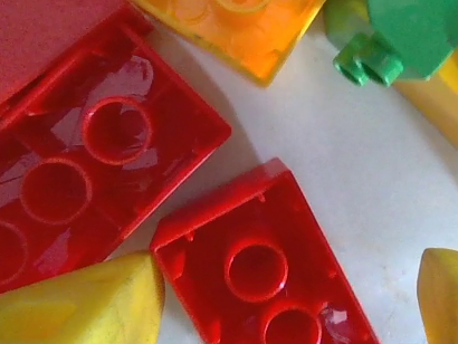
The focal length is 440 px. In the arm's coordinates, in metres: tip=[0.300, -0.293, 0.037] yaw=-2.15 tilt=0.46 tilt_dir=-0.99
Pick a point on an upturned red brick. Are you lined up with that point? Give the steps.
Upturned red brick: at (273, 289)
Where the gripper would land: (290, 272)
Gap right in the picture ≈ -0.004 m
Gap up in the picture ≈ -0.001 m
Picture right, in the arm's axes = (cos(yaw), sin(yaw)) = (cos(-2.15), sin(-2.15)) = (-0.547, -0.837)
Picture up, in the arm's axes = (-sin(yaw), cos(yaw)) = (0.837, -0.547)
Move = gap right * picture right + gap up * picture up = -0.004 * (-0.547, -0.837) + (-0.001) * (0.837, -0.547) = (0.001, 0.004) m
Goal = tip + move = (0.300, -0.293) + (0.001, 0.004) = (0.301, -0.289) m
Distance to move = sqrt(0.001^2 + 0.004^2) = 0.004 m
Lined up (within 0.02 m)? 0.004 < 0.02, so yes
